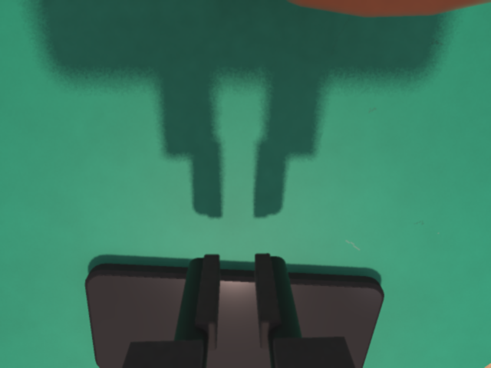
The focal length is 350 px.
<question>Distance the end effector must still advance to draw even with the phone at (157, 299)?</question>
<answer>0.016 metres.</answer>
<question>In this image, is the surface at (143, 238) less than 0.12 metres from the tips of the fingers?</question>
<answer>Yes.</answer>
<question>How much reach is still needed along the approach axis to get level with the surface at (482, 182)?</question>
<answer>0.022 metres.</answer>
